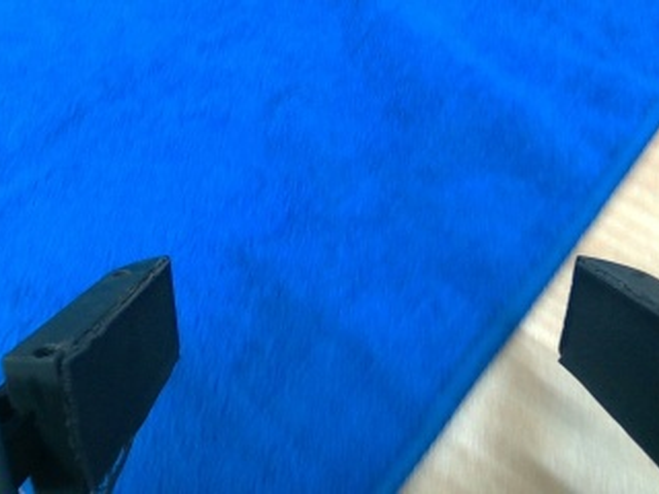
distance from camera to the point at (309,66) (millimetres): 162
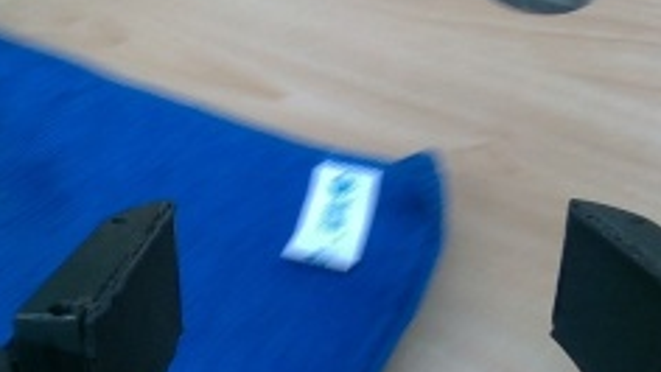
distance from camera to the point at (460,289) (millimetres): 174
